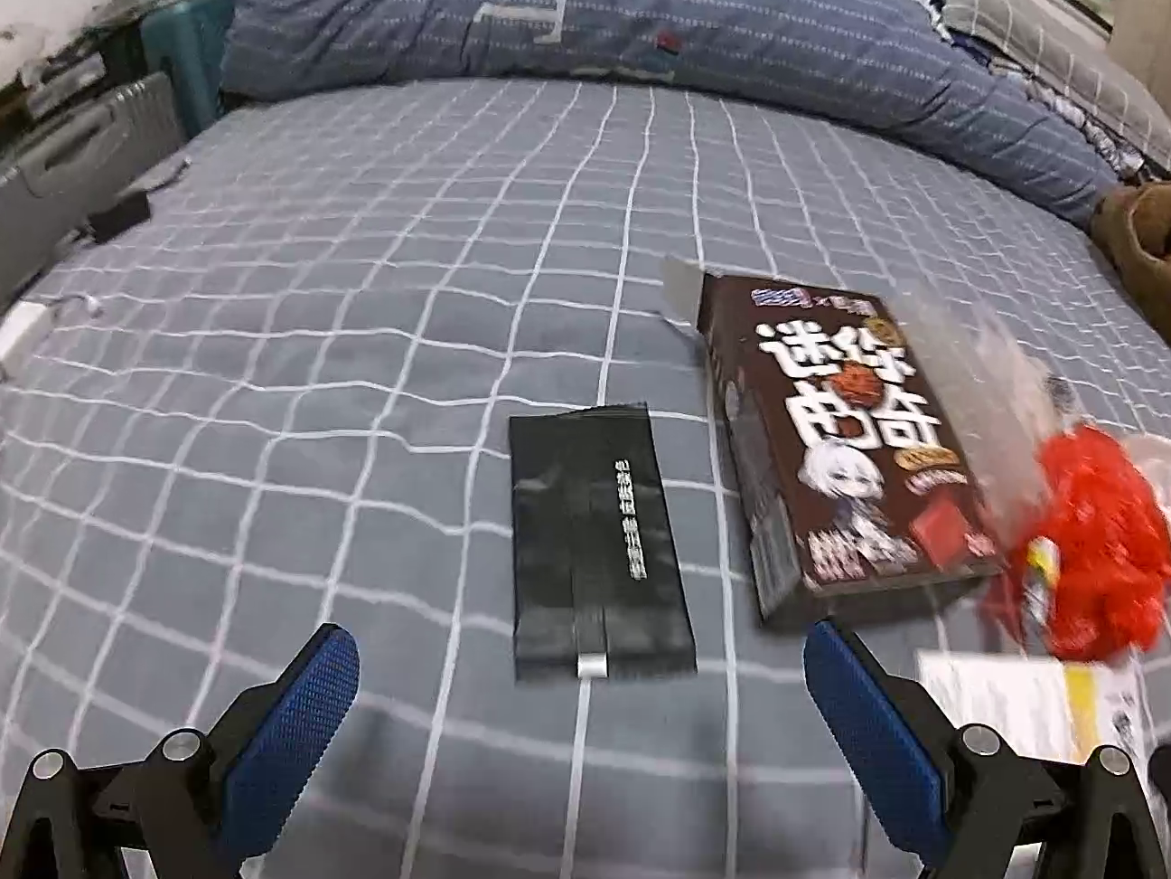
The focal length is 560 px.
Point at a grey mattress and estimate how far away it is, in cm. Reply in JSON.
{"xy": [269, 445], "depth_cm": 21.9}
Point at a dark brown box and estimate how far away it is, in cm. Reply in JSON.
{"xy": [857, 486], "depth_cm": 17.0}
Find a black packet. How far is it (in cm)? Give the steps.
Location: (595, 563)
Edge pixels: (513, 548), (673, 538)
Size in pixels = sqrt((673 - 513)^2 + (548 - 538)^2) = 160 px
Actual size ≈ 5.8 cm
Depth = focal length * actual size / size in pixels = 560 * 5.8 / 160 = 20.3 cm
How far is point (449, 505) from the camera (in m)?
0.206
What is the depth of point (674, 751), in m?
0.156
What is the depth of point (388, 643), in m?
0.170
